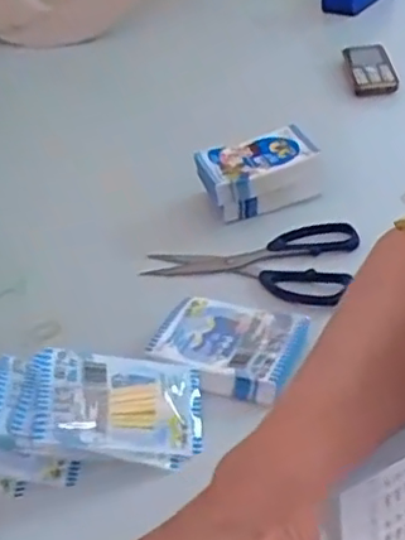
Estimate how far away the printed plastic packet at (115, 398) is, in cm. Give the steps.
Edges: (32, 401), (202, 422)
True size ≈ 11.1 cm
Size in the image = sqrt((202 - 32)^2 + (422 - 401)^2) = 171 px
Focal length ≈ 750 px
Depth = focal length * true size / size in the image = 750 * 11.1 / 171 = 48.7 cm
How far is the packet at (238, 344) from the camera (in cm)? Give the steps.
Edges: (157, 331), (298, 362)
True size ≈ 10.7 cm
Size in the image = sqrt((298 - 157)^2 + (362 - 331)^2) = 144 px
Depth = focal length * true size / size in the image = 750 * 10.7 / 144 = 55.7 cm
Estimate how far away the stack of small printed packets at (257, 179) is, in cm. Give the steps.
Edges: (202, 183), (319, 149)
True size ≈ 11.7 cm
Size in the image = sqrt((319 - 202)^2 + (183 - 149)^2) = 122 px
Depth = focal length * true size / size in the image = 750 * 11.7 / 122 = 71.9 cm
